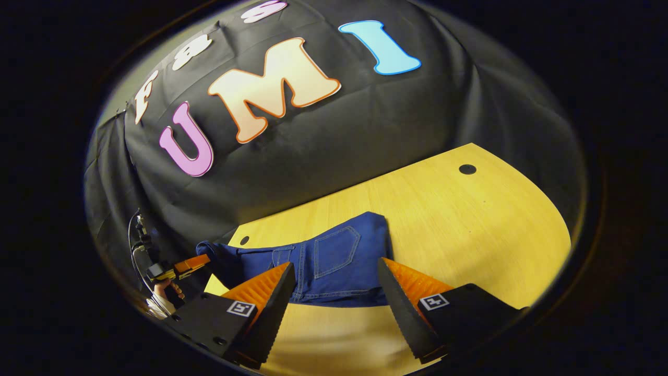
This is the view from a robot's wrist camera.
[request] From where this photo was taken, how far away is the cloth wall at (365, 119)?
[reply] I'd say 45.3 cm.
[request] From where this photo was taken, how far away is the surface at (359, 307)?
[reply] It's 25.2 cm away.
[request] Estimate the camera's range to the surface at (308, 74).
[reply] I'd estimate 36.8 cm.
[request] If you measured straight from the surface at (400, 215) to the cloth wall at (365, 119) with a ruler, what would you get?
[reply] 32.7 cm
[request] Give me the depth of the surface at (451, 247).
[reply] Roughly 27.0 cm.
